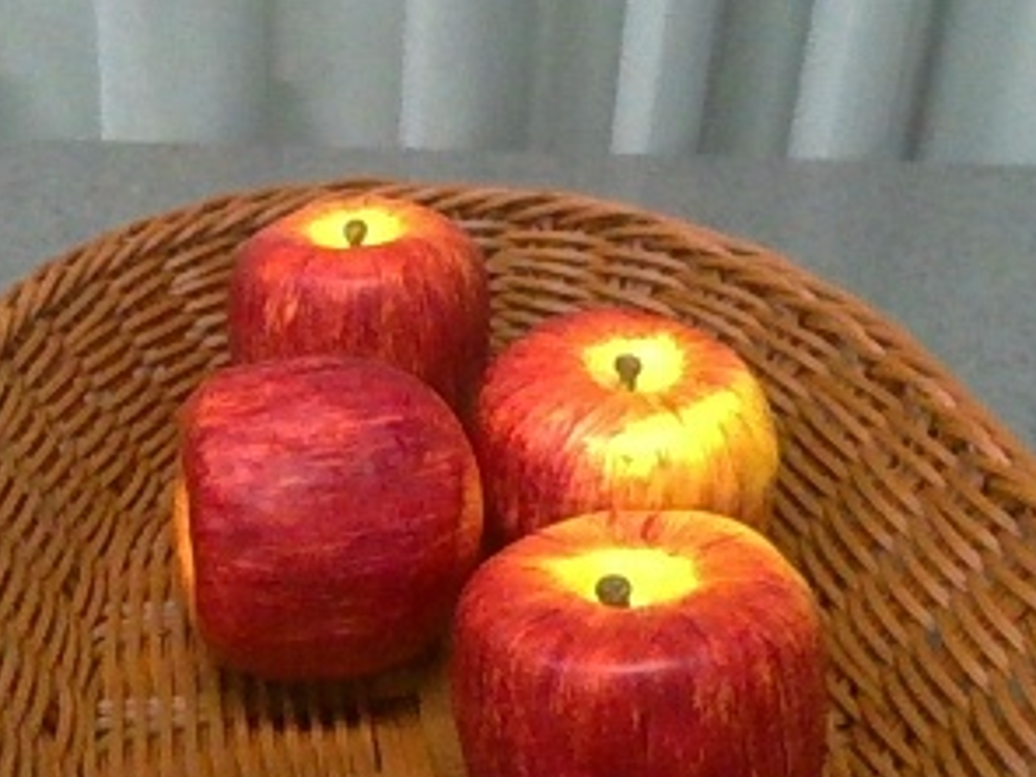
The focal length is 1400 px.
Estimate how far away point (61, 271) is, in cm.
36.9
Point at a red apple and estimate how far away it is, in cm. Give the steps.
Pixel: (358, 274)
Opposite edges: (235, 261), (488, 318)
Size in the image = √((488 − 235)² + (318 − 261)²) = 259 px
Actual size ≈ 6.6 cm
Depth = focal length × actual size ÷ size in the image = 1400 × 6.6 ÷ 259 = 35.7 cm
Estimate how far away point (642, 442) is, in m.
0.289
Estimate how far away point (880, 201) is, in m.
0.607
